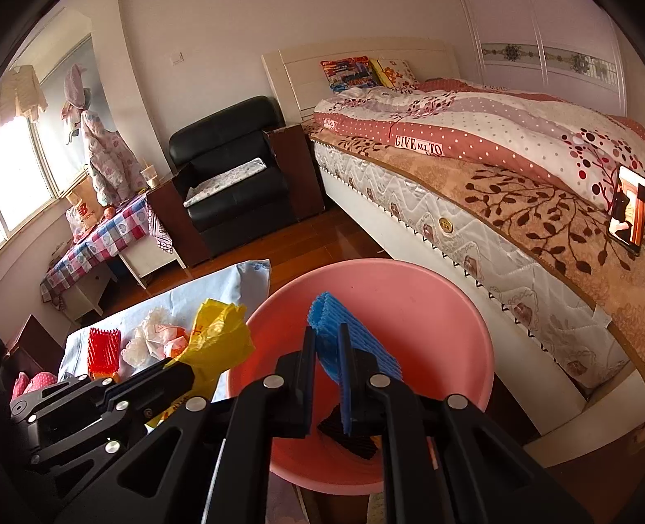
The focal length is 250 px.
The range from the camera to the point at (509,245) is 345 millimetres.
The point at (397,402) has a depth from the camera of 67 millimetres.
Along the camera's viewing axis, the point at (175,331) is 262 millimetres out.
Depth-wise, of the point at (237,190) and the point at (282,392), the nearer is the point at (282,392).
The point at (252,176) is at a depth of 1241 millimetres.
